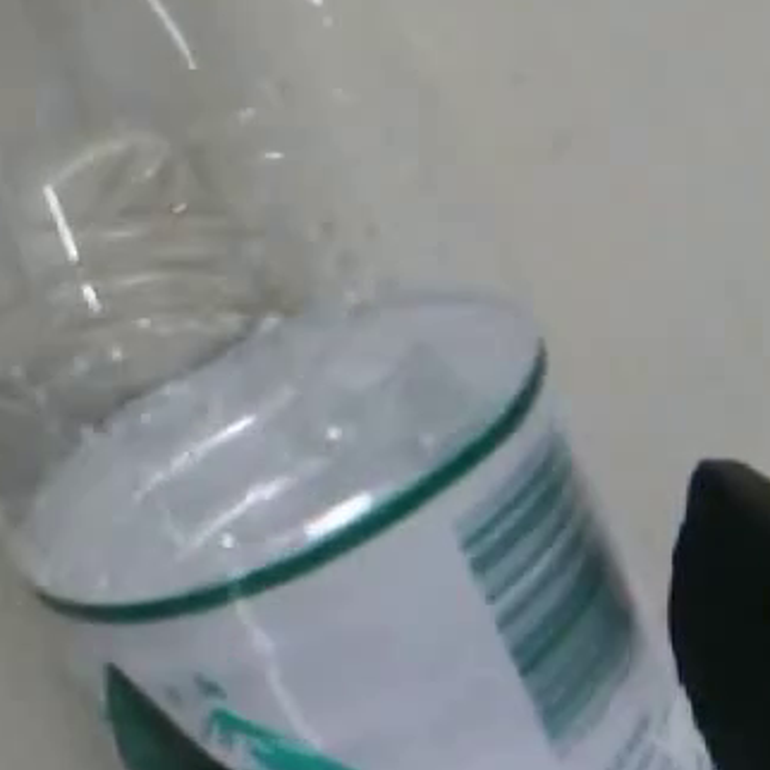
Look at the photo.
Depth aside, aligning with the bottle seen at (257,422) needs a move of 0.4 centimetres to the left and 1.4 centimetres up.
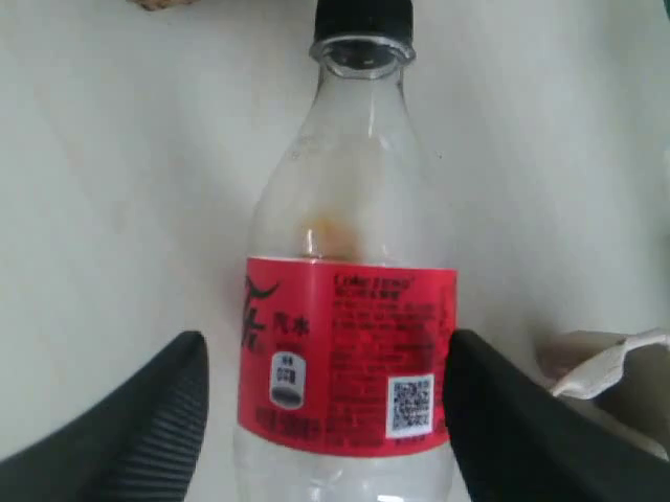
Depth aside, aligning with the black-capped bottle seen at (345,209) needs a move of 0.4 centimetres to the right and 2.9 centimetres up.
